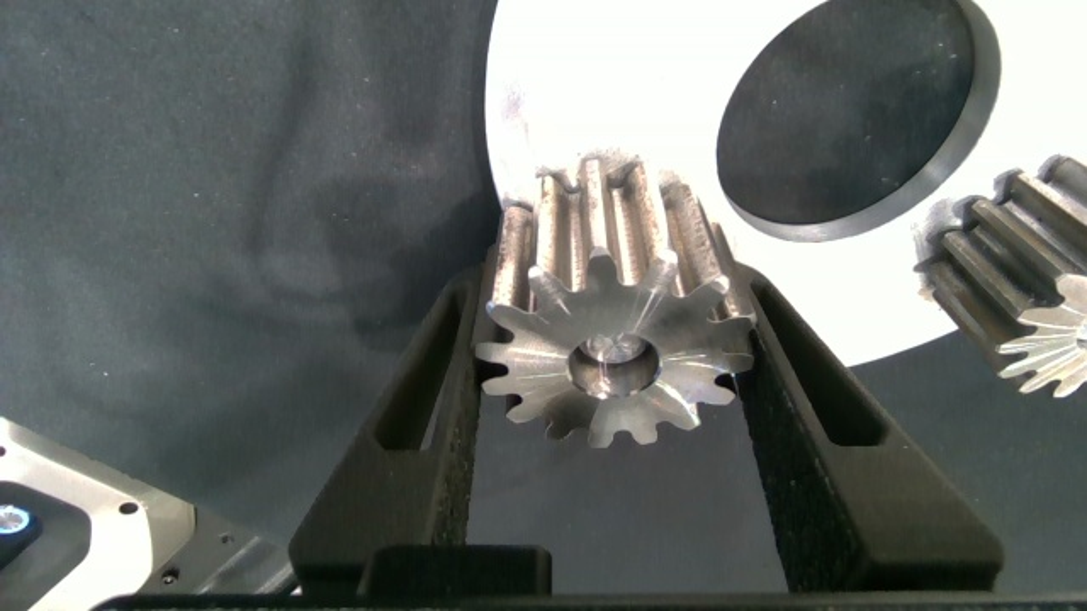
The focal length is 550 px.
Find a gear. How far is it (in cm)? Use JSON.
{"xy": [629, 321], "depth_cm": 9.3}
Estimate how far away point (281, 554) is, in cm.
33.0
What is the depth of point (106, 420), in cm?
16.6
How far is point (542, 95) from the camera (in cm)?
9.8
